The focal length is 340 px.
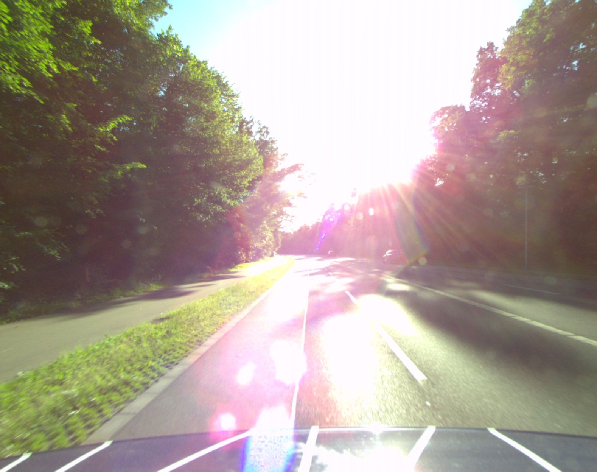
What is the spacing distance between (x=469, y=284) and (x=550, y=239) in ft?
44.8

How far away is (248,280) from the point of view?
1982cm

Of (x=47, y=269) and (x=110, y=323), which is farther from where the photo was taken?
(x=47, y=269)

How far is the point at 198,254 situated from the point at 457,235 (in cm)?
2888

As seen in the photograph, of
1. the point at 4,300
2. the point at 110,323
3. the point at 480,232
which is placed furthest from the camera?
the point at 480,232

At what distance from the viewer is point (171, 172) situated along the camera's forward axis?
17636 millimetres

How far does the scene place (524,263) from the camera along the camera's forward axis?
25454 millimetres

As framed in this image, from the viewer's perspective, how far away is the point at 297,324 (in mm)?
7742

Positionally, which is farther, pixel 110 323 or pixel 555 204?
pixel 555 204

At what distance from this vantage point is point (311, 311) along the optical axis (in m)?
9.46

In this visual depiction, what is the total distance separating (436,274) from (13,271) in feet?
60.9

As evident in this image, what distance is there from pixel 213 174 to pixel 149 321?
12.2 metres

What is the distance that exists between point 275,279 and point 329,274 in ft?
17.5

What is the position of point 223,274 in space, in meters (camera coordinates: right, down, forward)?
(-5.60, 2.94, 26.31)

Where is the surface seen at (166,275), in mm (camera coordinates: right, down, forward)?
(-7421, 2284, 19873)

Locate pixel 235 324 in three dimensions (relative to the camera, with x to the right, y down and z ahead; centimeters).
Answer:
(-149, 213, 826)

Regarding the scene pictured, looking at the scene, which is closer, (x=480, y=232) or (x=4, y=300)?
(x=4, y=300)

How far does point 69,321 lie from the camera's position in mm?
8989

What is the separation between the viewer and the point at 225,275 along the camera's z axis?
2518 cm

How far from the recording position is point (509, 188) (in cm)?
3228

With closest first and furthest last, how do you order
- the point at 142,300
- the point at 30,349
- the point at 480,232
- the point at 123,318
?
the point at 30,349 → the point at 123,318 → the point at 142,300 → the point at 480,232

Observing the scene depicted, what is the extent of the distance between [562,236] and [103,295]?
27600mm

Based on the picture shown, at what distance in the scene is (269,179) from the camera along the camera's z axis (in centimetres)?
5027
